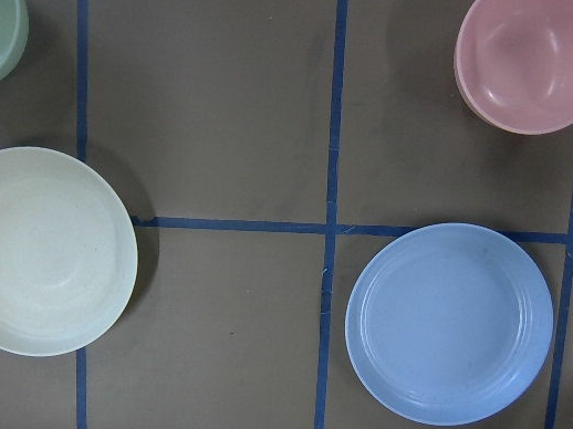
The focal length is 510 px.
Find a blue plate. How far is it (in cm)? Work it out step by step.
Pixel: (449, 321)
Endpoints: (375, 397), (522, 250)
Apparent size = √((522 − 375)² + (397 − 250)²) = 208 px
Physical size ≈ 20.1 cm
Distance = focal length × physical size / apparent size = 510 × 20.1 / 208 = 49.3 cm
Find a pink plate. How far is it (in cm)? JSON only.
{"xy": [535, 55], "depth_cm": 47.5}
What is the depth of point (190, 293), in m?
0.519
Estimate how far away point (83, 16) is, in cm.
48.7
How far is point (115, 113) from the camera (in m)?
0.498
